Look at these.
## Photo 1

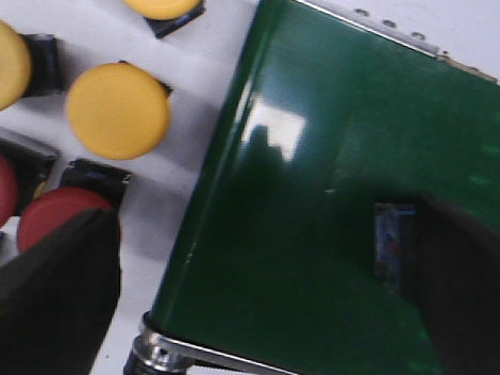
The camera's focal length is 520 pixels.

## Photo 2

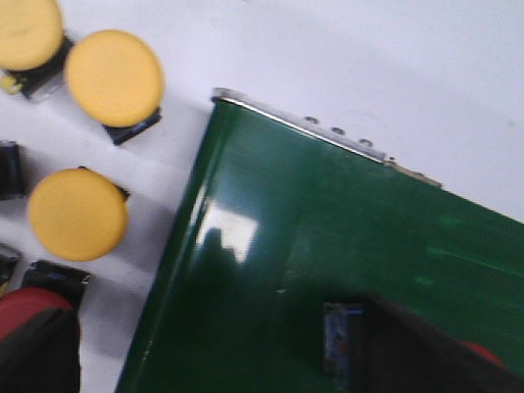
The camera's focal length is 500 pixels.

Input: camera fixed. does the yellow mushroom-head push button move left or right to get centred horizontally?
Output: right
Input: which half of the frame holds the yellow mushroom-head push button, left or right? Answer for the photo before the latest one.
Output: left
